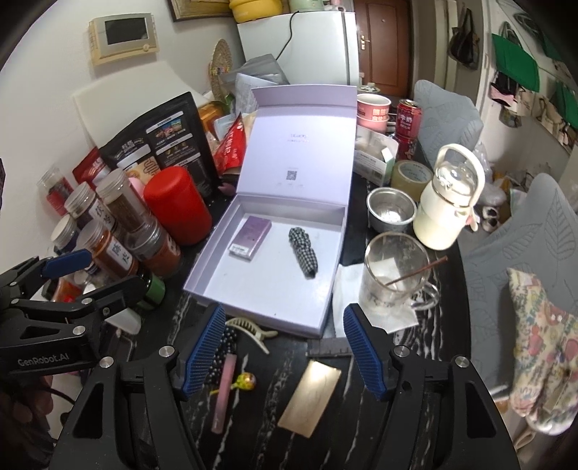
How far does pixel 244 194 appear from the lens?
0.43 m

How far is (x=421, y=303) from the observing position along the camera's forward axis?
0.27 metres

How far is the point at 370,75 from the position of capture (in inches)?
99.38

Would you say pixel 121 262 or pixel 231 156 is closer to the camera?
pixel 121 262

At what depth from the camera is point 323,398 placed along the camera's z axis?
0.22 m

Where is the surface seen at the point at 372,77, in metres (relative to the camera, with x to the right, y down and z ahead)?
(1.390, -2.669, 2.552)

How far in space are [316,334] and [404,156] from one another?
485 mm

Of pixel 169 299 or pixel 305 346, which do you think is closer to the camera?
pixel 305 346

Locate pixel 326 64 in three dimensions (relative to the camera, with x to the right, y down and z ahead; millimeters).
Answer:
(182, -780, 708)

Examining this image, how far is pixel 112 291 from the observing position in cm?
10.2

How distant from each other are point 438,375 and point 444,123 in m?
0.73

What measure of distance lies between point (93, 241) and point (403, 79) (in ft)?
13.37

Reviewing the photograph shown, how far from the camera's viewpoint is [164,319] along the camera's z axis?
356 mm

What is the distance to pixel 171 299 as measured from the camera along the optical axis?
37.8 cm

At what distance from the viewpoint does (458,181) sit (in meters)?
0.25

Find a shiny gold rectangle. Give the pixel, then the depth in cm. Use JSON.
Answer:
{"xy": [311, 398], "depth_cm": 22.6}

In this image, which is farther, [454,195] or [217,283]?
[217,283]

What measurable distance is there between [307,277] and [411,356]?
0.30 m
